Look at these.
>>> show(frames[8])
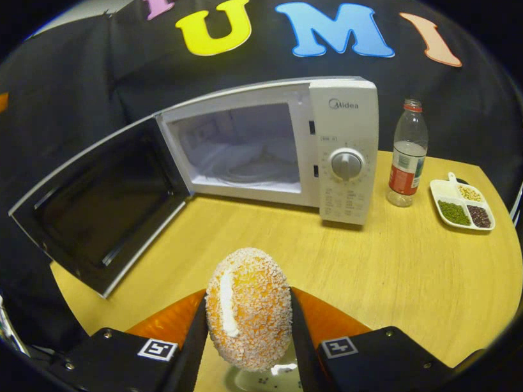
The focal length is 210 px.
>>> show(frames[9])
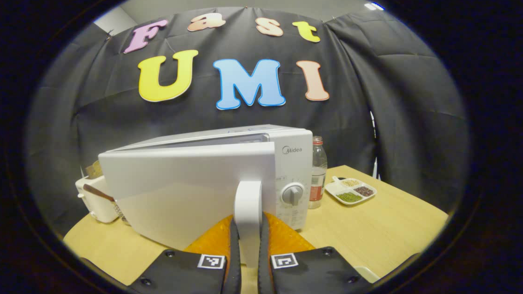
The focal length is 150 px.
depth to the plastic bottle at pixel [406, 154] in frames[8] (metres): 0.27
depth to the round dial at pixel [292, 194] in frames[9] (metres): 0.25
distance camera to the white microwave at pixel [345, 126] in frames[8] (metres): 0.21
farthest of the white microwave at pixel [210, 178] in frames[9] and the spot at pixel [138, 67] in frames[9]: spot at pixel [138, 67] in frames[9]
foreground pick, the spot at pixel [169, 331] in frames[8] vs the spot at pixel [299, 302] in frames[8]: spot at pixel [169, 331] in frames[8]
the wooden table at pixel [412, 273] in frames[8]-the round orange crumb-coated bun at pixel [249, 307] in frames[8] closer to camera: round orange crumb-coated bun
